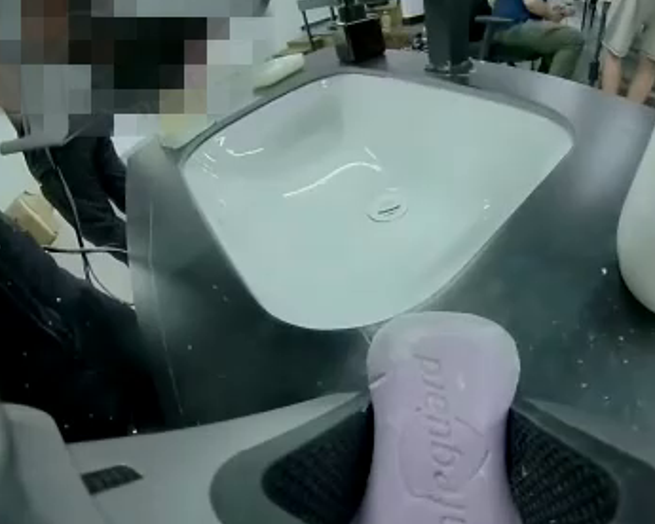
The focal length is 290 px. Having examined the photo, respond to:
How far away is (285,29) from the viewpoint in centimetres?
458.4

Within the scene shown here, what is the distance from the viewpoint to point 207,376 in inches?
6.32

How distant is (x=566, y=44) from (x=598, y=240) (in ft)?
5.992

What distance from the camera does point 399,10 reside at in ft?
8.844

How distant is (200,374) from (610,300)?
220 millimetres

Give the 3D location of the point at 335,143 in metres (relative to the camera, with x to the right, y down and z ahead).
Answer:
(0.005, -0.204, 0.492)

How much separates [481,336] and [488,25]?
1.974 m

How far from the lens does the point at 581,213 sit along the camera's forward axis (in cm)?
12.4

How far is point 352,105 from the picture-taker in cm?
45.2

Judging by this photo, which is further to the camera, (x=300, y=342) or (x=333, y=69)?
(x=333, y=69)

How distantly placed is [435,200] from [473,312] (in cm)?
27.1

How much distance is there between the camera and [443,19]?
0.263 meters

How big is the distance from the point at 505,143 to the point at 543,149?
0.047 m

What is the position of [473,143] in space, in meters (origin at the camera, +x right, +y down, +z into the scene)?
(0.160, -0.142, 0.288)

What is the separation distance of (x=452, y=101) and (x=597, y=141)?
183 mm

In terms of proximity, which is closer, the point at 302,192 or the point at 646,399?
the point at 646,399

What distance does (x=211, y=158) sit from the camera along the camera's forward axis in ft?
1.400

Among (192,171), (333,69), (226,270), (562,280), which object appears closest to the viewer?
(562,280)

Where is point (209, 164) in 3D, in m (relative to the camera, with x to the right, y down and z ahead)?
(-0.173, -0.135, 0.421)

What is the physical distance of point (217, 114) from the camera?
47.4 centimetres

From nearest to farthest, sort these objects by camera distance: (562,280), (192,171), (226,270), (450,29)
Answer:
(562,280), (226,270), (450,29), (192,171)

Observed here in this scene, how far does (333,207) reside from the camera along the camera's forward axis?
437 mm

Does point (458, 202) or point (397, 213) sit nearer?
point (458, 202)
